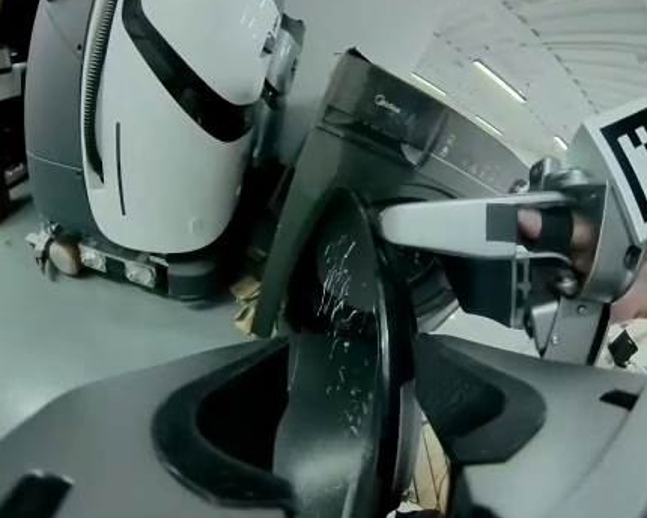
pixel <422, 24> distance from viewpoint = 1.065m
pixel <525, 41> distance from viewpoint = 1.319m
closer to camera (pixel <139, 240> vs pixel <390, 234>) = Pixel <390, 234>
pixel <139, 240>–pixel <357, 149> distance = 0.635m
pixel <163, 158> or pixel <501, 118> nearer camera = Pixel <163, 158>
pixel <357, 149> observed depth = 0.374m
